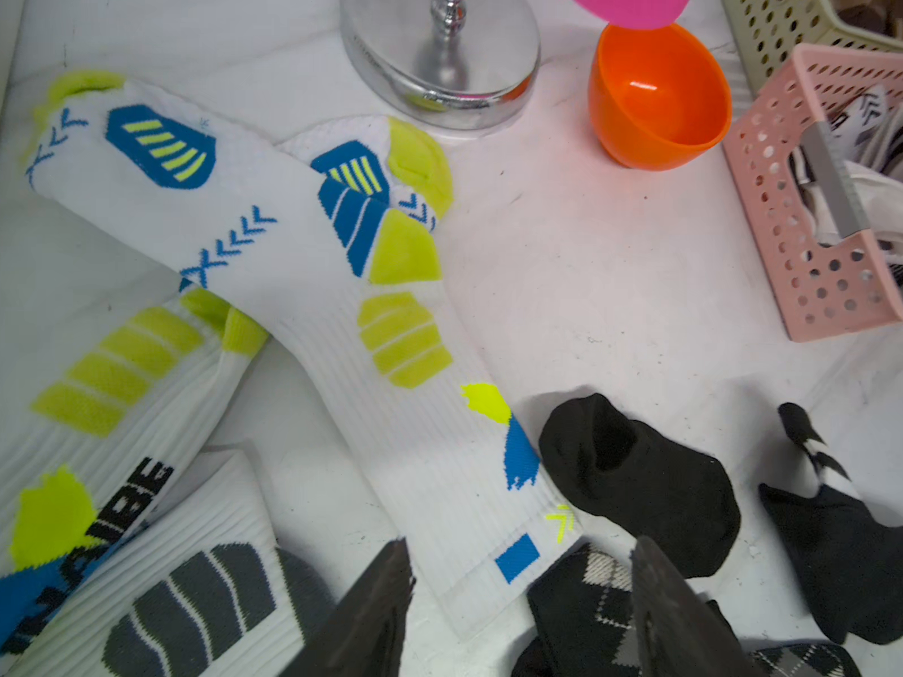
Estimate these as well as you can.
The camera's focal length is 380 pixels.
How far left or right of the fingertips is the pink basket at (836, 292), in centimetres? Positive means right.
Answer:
24.2
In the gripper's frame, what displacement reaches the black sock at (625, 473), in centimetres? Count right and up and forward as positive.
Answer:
(6.9, -7.7, 10.2)
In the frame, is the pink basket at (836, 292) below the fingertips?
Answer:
No.
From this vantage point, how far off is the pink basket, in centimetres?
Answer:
28.0
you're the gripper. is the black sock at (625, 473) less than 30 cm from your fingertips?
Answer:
Yes.
